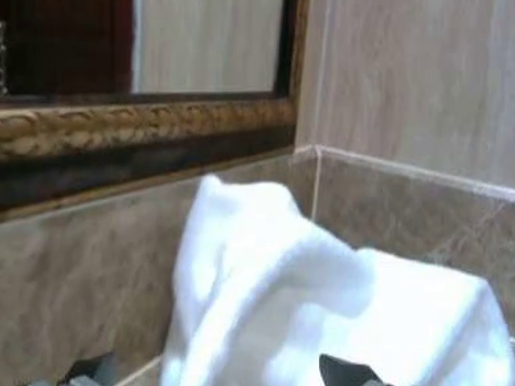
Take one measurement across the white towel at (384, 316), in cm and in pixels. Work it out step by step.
Physical size ~ 28.0 cm
Endpoints: (176, 291), (507, 332)
Apparent size = sqrt((507 - 176)**2 + (332 - 291)**2) = 334 px
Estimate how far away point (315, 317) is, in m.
0.287
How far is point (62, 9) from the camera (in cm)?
101.2
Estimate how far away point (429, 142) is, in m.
0.520
